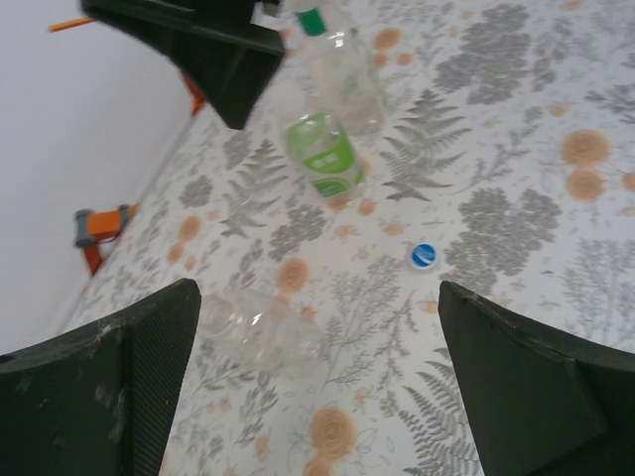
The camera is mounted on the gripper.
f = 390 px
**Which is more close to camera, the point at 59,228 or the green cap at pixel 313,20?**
The green cap at pixel 313,20

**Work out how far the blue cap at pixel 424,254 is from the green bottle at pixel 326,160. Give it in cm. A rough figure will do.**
13 cm

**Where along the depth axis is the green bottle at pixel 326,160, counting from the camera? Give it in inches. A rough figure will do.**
15 in

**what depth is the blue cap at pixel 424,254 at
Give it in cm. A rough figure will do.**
38 cm

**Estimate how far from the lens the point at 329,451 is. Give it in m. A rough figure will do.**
0.36 m

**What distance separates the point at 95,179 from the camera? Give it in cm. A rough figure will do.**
61 cm

